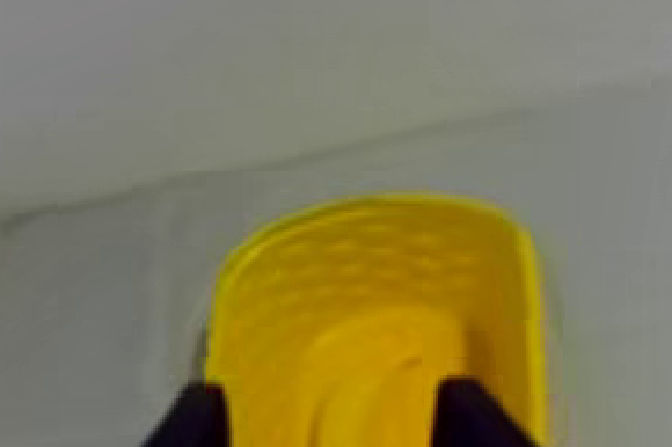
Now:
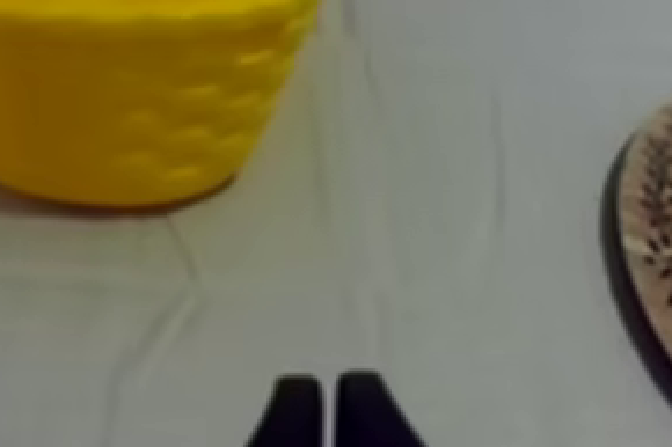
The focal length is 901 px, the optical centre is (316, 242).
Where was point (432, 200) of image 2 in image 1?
out of view
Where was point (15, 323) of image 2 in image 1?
out of view
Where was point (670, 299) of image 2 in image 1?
out of view
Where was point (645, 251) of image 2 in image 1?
out of view
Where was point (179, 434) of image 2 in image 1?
out of view
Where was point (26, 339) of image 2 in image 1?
out of view
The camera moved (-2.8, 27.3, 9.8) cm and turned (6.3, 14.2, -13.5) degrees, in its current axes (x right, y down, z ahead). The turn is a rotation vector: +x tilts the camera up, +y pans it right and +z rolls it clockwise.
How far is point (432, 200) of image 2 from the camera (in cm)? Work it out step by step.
In image 1: out of view, so can't triangulate
Depth: about 41.9 cm
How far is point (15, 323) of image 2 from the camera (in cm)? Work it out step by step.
In image 1: out of view, so can't triangulate
Depth: about 34.3 cm
